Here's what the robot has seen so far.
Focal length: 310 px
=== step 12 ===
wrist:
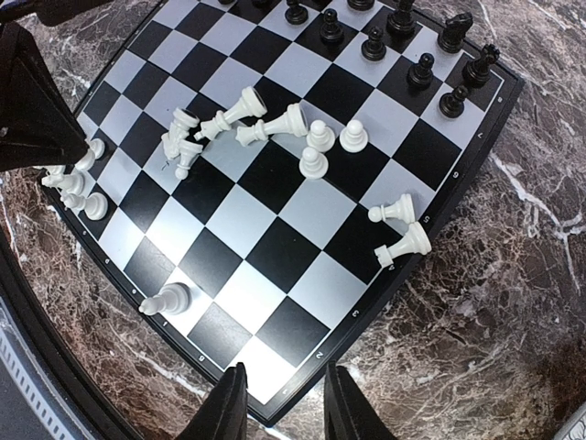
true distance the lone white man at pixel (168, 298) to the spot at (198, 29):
19 centimetres
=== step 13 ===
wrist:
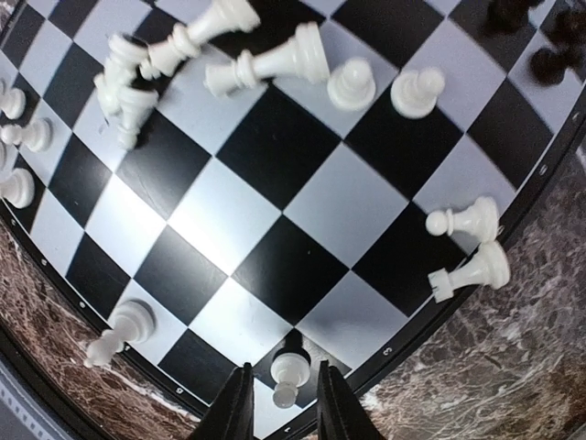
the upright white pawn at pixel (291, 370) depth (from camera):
11 centimetres
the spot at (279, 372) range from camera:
11 centimetres
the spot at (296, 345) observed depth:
12 centimetres
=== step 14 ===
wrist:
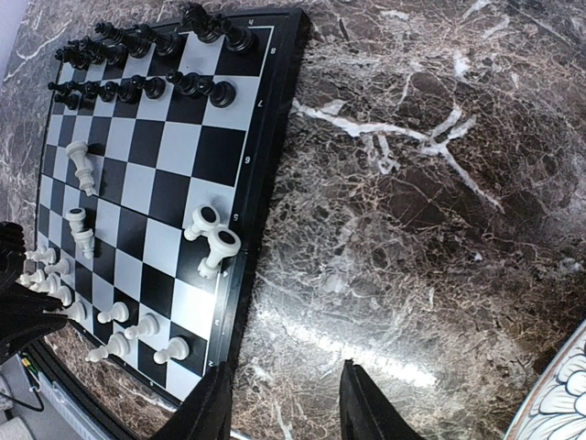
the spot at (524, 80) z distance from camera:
12 centimetres
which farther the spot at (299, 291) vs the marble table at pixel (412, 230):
The spot at (299, 291)
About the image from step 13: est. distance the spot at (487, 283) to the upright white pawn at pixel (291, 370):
8 centimetres
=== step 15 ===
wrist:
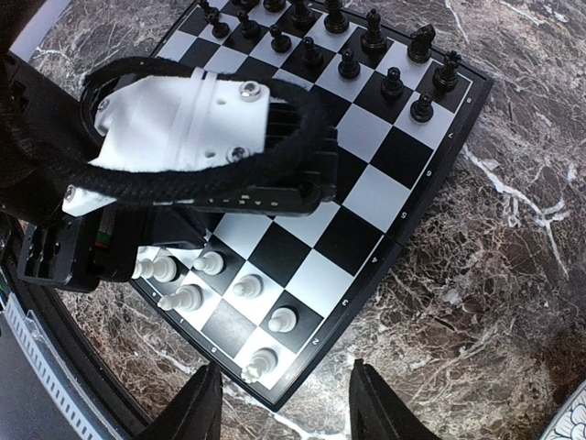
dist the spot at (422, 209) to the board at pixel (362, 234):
4 centimetres
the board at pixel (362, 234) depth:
19 centimetres
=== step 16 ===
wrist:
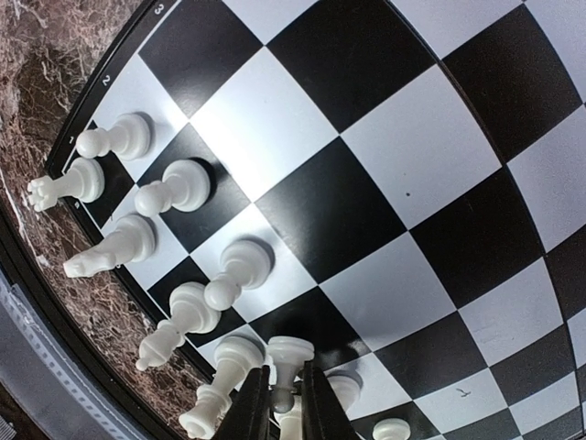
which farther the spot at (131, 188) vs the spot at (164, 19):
The spot at (131, 188)
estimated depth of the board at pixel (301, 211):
9 centimetres
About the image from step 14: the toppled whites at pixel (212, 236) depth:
16 centimetres
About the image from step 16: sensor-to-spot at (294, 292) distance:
10 centimetres
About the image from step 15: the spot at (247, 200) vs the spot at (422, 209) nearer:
The spot at (247, 200)
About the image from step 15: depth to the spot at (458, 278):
18 centimetres
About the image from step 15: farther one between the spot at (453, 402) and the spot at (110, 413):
The spot at (110, 413)
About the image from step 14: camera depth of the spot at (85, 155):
22 centimetres
